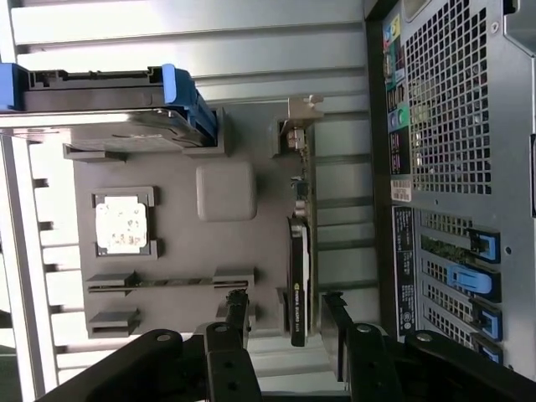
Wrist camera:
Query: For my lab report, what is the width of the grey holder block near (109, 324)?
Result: Approximately 0.9 in.
